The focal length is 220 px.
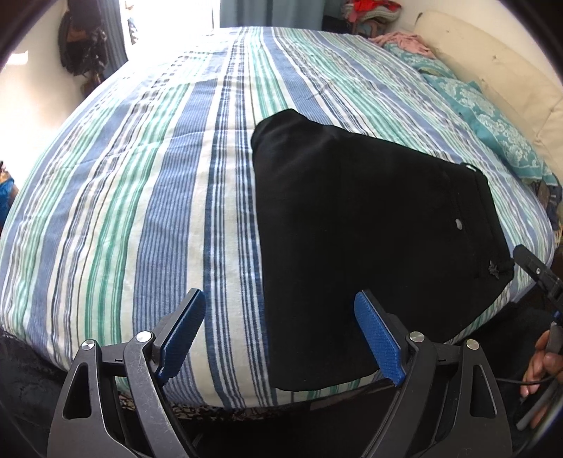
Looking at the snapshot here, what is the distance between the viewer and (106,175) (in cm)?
23.2

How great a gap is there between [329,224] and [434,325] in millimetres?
116

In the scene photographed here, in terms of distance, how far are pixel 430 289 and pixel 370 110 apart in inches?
15.34

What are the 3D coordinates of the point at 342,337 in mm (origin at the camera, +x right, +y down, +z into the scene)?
(38, 62, 115)

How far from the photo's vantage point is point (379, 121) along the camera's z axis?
0.354 m

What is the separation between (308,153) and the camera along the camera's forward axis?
7.04 inches

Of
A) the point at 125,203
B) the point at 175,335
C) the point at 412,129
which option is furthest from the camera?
the point at 412,129

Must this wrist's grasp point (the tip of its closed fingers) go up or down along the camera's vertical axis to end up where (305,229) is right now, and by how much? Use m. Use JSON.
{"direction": "up", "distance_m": 0.037}

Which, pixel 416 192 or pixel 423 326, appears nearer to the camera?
pixel 423 326

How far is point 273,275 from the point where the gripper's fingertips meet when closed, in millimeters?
12

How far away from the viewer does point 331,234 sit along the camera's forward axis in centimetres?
14.7

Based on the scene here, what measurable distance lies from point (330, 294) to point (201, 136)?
0.263 meters

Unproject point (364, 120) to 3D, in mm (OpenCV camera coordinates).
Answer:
(161, -211, 346)

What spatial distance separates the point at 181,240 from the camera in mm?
182

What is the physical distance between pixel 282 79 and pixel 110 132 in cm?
39.0

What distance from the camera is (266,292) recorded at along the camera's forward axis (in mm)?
139

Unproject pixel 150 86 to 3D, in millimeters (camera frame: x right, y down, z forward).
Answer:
(-332, -378, 394)

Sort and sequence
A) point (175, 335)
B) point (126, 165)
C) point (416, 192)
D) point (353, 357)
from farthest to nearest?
point (126, 165)
point (416, 192)
point (353, 357)
point (175, 335)

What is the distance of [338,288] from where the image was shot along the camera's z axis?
0.131m

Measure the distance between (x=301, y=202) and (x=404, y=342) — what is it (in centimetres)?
11.6

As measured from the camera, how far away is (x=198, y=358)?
0.135 metres

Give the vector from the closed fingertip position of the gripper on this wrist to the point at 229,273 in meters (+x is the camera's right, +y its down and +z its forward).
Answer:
(-0.040, -0.002, 0.040)

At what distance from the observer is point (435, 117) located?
1.488 feet

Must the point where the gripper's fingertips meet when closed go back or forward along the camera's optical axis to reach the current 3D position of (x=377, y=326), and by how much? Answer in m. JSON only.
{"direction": "back", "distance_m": 0.048}

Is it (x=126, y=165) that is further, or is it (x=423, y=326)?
(x=126, y=165)

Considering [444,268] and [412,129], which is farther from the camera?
[412,129]

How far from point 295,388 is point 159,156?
0.959 feet
